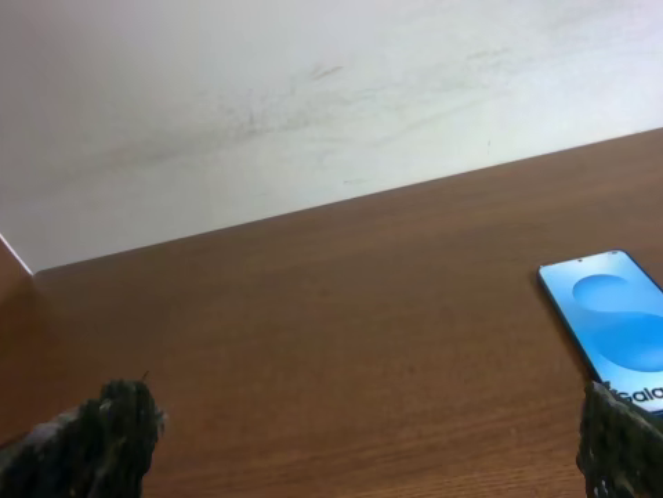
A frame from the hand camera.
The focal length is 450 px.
> What's the approach-axis offset to the phone from the fingertips?
Around 6.0 in
> In the left-right direction, how far is the phone from the fingers?
Right by 6.9 in
